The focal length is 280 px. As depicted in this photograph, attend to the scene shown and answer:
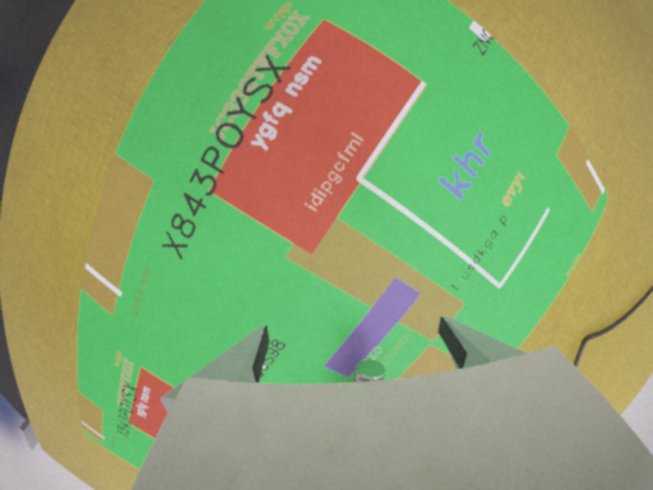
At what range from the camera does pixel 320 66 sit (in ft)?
0.343

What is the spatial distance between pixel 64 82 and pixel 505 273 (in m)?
0.294

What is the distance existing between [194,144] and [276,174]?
42 millimetres

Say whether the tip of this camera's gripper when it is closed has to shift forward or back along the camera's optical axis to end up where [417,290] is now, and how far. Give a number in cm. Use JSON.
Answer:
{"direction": "forward", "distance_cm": 3.9}

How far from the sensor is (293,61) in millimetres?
103

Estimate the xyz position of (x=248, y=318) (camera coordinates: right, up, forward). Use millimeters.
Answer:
(-41, -38, 137)

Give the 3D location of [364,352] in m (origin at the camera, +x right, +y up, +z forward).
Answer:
(0.021, -0.060, 0.146)

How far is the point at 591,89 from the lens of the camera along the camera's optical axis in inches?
4.06

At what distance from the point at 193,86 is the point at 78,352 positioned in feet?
0.711

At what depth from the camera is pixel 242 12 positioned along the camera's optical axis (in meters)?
0.094

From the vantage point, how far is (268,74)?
10.5 cm

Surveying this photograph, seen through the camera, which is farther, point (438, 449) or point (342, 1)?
point (342, 1)

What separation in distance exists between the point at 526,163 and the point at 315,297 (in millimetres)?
135

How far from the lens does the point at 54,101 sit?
96 mm

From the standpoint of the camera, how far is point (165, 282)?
5.14 inches

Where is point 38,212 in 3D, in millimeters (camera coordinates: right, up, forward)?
(-199, 22, 115)

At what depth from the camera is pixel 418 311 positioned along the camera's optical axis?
0.458 feet

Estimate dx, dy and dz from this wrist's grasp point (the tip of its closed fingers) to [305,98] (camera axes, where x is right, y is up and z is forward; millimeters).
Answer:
(-20, 95, 12)

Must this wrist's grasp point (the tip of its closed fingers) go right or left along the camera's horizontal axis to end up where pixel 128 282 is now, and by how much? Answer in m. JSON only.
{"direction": "left", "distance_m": 0.126}

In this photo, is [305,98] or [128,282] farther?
[128,282]

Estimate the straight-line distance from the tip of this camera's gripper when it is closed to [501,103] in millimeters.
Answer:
132

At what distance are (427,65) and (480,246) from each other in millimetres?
95

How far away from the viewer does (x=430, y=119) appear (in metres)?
0.112

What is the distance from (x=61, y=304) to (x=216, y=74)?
0.193m
